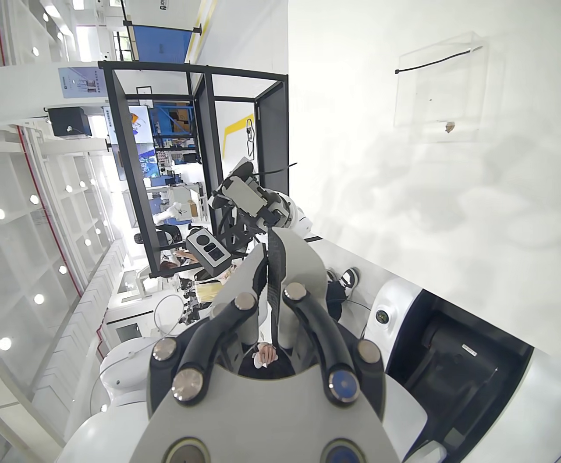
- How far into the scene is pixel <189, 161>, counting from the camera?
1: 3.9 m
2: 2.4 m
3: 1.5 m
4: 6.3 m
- 1
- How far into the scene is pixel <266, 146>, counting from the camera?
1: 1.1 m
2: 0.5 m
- 1
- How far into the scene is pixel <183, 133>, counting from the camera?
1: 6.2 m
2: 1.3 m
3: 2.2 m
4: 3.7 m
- 4
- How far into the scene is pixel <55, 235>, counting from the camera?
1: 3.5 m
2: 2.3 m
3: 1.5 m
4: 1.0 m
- 1
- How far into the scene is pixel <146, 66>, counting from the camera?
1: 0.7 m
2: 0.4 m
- 1
